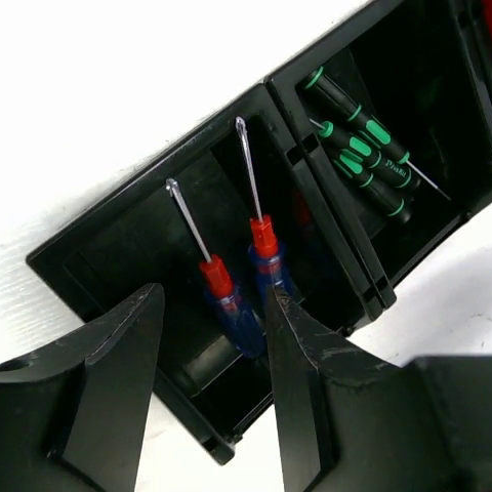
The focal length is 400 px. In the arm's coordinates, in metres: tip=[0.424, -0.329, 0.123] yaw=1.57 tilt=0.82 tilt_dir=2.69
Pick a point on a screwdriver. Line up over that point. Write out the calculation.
Screwdriver: at (236, 315)
Going straight down, the gripper lands at: (145, 251)
Gap right in the picture ≈ 0.042 m
Gap up in the picture ≈ -0.033 m
Picture right, in the arm's axes = (cos(yaw), sin(yaw)) = (cos(1.57), sin(1.57)) = (0.001, 1.000)
Picture up, in the arm's axes = (-sin(yaw), cos(yaw)) = (-1.000, 0.001)
Move = gap right * picture right + gap up * picture up = 0.042 * (0.001, 1.000) + (-0.033) * (-1.000, 0.001) = (0.033, 0.042) m
Goal = tip + move = (0.424, -0.329) + (0.033, 0.042) = (0.457, -0.287) m
Length of the move = sqrt(0.033^2 + 0.042^2) = 0.053 m
Lined up before moving (within 0.02 m)? 0.053 >= 0.02, so no
